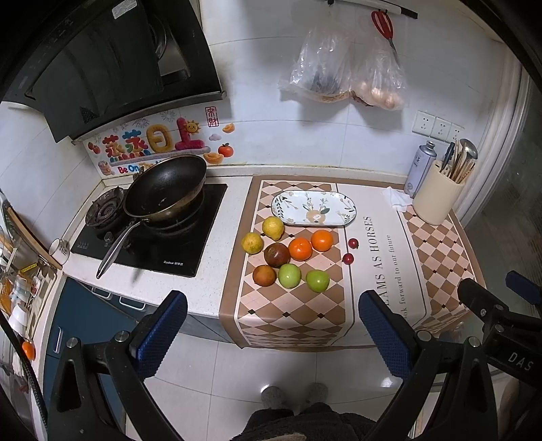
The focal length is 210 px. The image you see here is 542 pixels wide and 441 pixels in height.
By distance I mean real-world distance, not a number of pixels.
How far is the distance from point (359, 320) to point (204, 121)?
787 mm

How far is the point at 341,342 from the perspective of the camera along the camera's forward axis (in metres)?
0.546

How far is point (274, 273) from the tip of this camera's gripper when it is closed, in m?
0.373

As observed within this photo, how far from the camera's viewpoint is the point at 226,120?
25.40 inches

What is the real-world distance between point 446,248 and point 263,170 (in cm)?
76.0

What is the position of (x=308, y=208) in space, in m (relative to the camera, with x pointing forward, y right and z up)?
(0.671, 0.118, 0.070)

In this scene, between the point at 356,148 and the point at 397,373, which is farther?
the point at 356,148

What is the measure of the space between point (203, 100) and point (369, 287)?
70.9cm

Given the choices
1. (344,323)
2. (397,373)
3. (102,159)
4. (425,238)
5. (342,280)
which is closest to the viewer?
(397,373)

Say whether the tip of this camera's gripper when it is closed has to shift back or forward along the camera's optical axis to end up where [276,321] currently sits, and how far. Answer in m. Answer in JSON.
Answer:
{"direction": "forward", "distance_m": 0.325}

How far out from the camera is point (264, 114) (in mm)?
622

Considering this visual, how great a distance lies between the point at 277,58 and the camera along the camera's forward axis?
46.2 centimetres

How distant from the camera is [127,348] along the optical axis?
0.059 metres

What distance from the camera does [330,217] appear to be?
2.115 feet

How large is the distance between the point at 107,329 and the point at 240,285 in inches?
41.77

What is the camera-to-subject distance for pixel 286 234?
0.615m

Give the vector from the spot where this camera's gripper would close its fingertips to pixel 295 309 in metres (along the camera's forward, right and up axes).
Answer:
(0.339, 0.055, -0.154)

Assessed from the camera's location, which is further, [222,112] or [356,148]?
[356,148]

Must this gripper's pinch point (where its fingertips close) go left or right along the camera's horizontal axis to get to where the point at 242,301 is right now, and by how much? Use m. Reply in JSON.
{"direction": "left", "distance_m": 0.074}

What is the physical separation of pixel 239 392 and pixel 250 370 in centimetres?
15.5

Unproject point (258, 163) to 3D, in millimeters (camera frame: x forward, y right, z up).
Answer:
(786, -54, 261)

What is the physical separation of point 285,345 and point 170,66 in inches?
36.26

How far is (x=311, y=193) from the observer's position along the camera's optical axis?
702 mm

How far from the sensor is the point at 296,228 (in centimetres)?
62.8

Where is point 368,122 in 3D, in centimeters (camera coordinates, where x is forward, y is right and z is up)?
(59.5, 33.2, 37.1)

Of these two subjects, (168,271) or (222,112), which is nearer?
(168,271)

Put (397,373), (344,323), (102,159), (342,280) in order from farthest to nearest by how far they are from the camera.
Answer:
(102,159) > (342,280) > (344,323) > (397,373)
